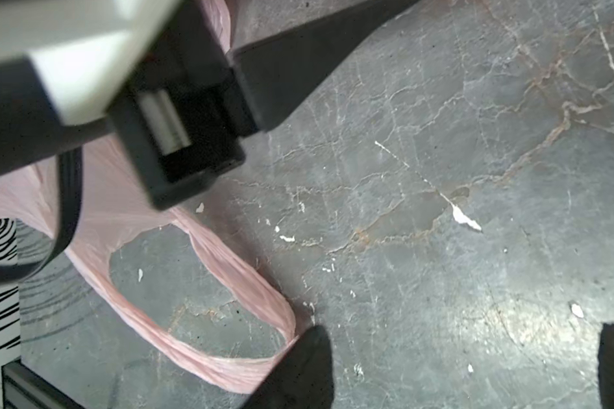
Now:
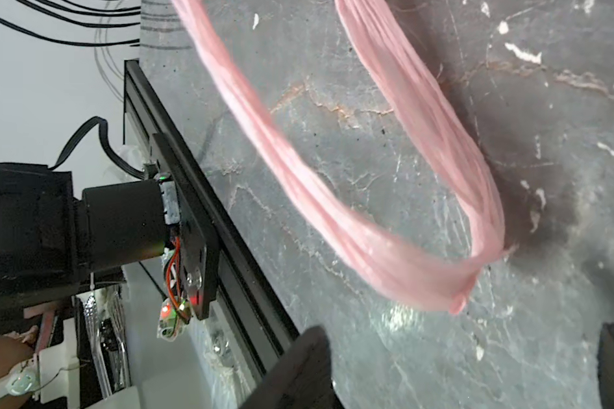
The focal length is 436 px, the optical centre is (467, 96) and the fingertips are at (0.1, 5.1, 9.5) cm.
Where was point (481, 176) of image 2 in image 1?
[285, 309]
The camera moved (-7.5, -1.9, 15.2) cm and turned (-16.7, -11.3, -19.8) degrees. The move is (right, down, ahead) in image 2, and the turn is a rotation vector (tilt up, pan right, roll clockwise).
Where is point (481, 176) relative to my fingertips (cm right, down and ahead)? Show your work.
Same point in image 1: (285, 309)
Lens distortion: small
Without the rotation = (285, 309) rotated by (16.7, 11.3, 19.8) degrees = (355, 112)
Parallax in x = 355 - 481 = -126 px
Pixels from centre = 355 - 467 = -112 px
Depth = (focal length × move right - pixels from centre × move ahead) / parallax = (436 × (-7.5) - (-112) × 15.2) / (-126) = (-3270 - (-1702.4)) / (-126) = -1567.6 / (-126) = 12.4 cm
Right of the camera ≈ 0.4 cm
Down from the camera ≈ 2.1 cm
From the fingertips = (right, down, depth) - fingertips = (0.4, 2.1, 12.4) - (0.1, 5.1, 9.5) = (0.3, -3.0, 2.9) cm
If I closed now, would that point be between the fingertips? no
